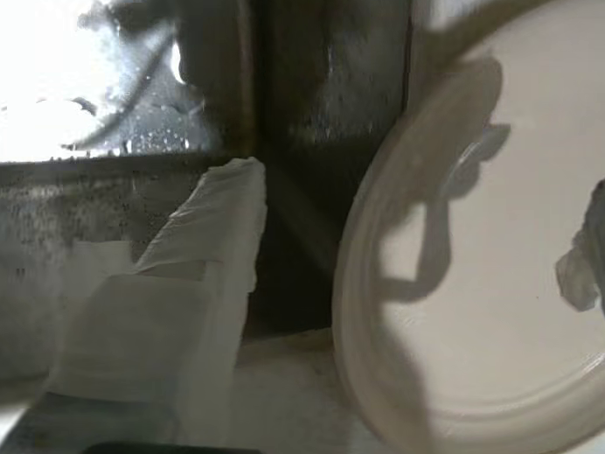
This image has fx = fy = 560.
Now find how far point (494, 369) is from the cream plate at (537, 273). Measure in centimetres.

4.9

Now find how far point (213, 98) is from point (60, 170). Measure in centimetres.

10.5

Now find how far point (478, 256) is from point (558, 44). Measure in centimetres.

8.7

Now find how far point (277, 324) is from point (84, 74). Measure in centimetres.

22.5

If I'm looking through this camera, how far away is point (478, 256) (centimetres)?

22.6

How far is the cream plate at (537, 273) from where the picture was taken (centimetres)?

23.9

